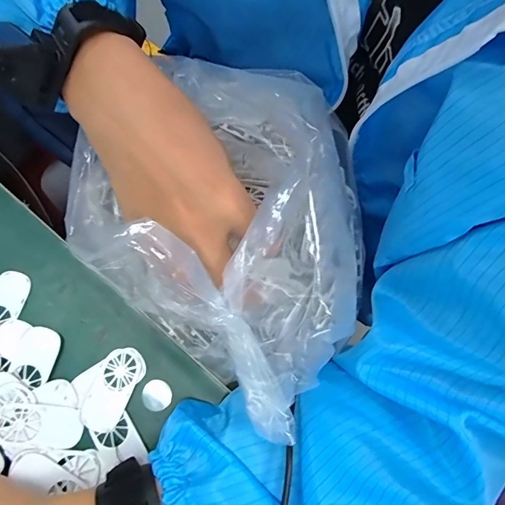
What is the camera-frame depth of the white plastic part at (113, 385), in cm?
28.9
